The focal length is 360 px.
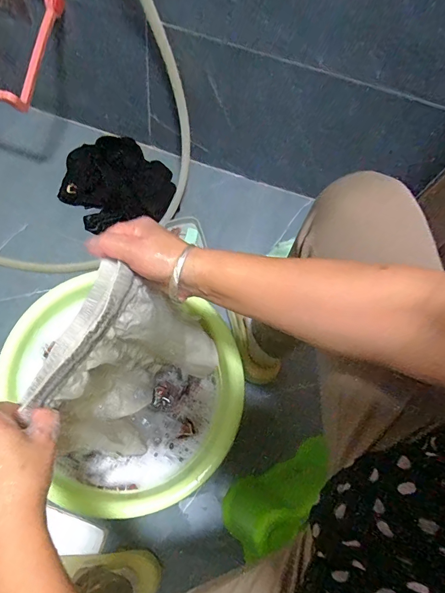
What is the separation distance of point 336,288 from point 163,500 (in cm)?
41.2

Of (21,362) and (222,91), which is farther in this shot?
(222,91)

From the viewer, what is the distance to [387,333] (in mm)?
314

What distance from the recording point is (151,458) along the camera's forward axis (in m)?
0.583

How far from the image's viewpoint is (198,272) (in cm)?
35.8

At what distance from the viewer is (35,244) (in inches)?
34.58

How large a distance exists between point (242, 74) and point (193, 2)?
13.8 cm

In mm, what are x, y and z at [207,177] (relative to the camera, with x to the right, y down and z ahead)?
(-53, -292, 994)

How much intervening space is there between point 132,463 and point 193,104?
74.9 centimetres

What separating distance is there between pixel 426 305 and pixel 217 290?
0.170 m

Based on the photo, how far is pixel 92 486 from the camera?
53.6 centimetres

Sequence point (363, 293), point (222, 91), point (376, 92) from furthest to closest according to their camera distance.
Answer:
1. point (222, 91)
2. point (376, 92)
3. point (363, 293)

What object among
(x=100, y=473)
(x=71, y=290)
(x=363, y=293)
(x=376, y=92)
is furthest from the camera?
(x=376, y=92)

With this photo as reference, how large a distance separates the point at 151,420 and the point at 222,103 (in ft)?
2.199

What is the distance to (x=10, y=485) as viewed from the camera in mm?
231

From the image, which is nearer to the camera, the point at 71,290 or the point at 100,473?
the point at 100,473

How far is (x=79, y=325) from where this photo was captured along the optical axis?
40.2 centimetres

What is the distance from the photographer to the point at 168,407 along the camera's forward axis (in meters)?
0.626

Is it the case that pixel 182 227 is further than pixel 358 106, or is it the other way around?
pixel 182 227

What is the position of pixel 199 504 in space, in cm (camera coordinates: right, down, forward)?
(-4.8, 41.5, 66.6)

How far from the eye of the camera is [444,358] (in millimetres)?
291

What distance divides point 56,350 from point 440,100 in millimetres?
729

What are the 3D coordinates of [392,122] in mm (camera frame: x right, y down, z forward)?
(295, -304, 780)
